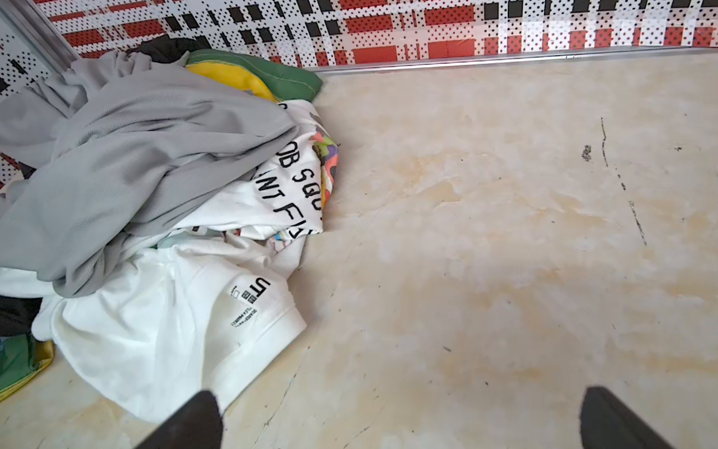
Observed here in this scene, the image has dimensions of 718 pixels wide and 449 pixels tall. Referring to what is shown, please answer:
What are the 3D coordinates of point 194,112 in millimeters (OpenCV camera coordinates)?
(-140, -92, 348)

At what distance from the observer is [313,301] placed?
1.114ft

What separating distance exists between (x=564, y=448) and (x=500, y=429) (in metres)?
0.04

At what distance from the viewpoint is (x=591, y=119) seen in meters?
0.36

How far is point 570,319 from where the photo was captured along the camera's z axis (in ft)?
0.88

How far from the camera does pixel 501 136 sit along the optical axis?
1.267 feet

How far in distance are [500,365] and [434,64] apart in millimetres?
370

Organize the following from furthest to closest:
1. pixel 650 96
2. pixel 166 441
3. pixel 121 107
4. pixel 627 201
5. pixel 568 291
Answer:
pixel 650 96, pixel 121 107, pixel 627 201, pixel 568 291, pixel 166 441

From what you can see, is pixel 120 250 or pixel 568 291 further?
pixel 120 250

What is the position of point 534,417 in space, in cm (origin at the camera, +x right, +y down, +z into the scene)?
(11.3, 11.5, 24.4)

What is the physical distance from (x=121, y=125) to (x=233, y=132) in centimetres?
8.1

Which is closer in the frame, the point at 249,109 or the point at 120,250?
the point at 120,250

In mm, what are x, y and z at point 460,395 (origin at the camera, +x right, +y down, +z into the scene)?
(70, 108, 265)

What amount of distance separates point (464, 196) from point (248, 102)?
0.720ft

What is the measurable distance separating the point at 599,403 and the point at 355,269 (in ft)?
0.88

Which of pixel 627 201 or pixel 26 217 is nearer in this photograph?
pixel 627 201

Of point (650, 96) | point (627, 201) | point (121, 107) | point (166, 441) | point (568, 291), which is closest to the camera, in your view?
point (166, 441)

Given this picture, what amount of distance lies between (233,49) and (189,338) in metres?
0.47

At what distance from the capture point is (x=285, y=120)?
37.0cm

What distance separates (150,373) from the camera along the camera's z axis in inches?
12.95

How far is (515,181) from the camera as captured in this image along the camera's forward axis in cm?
34.9

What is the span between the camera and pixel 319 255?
0.36 metres

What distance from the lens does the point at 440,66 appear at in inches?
19.10
